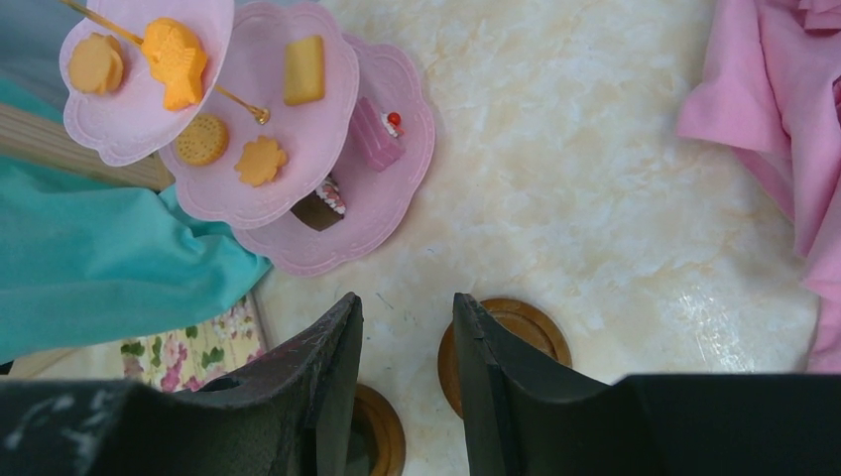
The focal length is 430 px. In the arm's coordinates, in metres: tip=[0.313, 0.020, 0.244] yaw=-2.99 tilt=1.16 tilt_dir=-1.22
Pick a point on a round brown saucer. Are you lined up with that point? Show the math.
Round brown saucer: pixel (524, 319)
Where the gripper would land if lowered straight down: (532, 327)
Gap right in the picture ~ -0.003 m
Gap up in the picture ~ 0.006 m
Picture right, in the arm's axes = (cos(yaw), sin(yaw)) = (cos(-2.99), sin(-2.99)) = (-0.989, -0.151)
Picture up, in the arm's axes = (-sin(yaw), cos(yaw)) = (0.151, -0.989)
Move = gap right * picture right + gap up * picture up = -0.003 * (-0.989, -0.151) + 0.006 * (0.151, -0.989) = (0.004, -0.005) m
Goal = tip + move = (0.313, 0.020) + (0.004, -0.005) = (0.317, 0.015) m
Distance to move = sqrt(0.004**2 + (-0.005)**2) = 0.006 m
Lined up (within 0.02 m)? 0.006 < 0.02, so yes
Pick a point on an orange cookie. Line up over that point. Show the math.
Orange cookie: pixel (264, 159)
Where the gripper would land if lowered straight down: (532, 327)
Gap right in the picture ~ -0.180 m
Gap up in the picture ~ 0.131 m
Picture right, in the arm's axes = (cos(yaw), sin(yaw)) = (cos(-2.99), sin(-2.99)) = (-0.989, -0.151)
Picture up, in the arm's axes = (-sin(yaw), cos(yaw)) = (0.151, -0.989)
Move = gap right * picture right + gap up * picture up = -0.180 * (-0.989, -0.151) + 0.131 * (0.151, -0.989) = (0.198, -0.102) m
Goal = tip + move = (0.313, 0.020) + (0.198, -0.102) = (0.511, -0.082) m
Distance to move = sqrt(0.198**2 + (-0.102)**2) = 0.223 m
Lined up before the move (within 0.02 m)? 0.223 >= 0.02, so no
